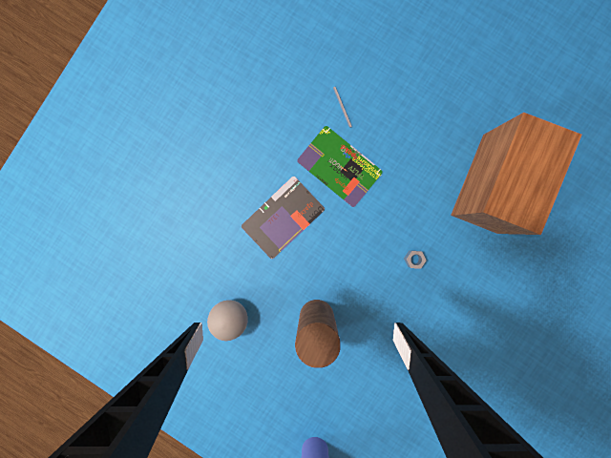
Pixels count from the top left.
From the lens, the nut at column 418, row 263 is about thirty-four centimetres away.
From the lens, the ball at column 227, row 320 is about thirty-one centimetres away.
Measured from the camera, the block at column 516, row 176 is twenty-seven centimetres away.
